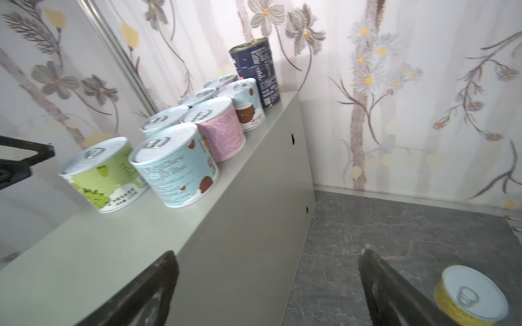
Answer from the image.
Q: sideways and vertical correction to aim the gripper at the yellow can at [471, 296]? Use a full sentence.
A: For the TCP to aim directly at the yellow can at [471, 296], the required in-plane correction is 33.6 cm to the right and 24.1 cm down.
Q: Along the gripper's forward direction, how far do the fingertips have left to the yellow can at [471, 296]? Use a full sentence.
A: The along-axis distance from the fingertips to the yellow can at [471, 296] works out to 10.7 cm.
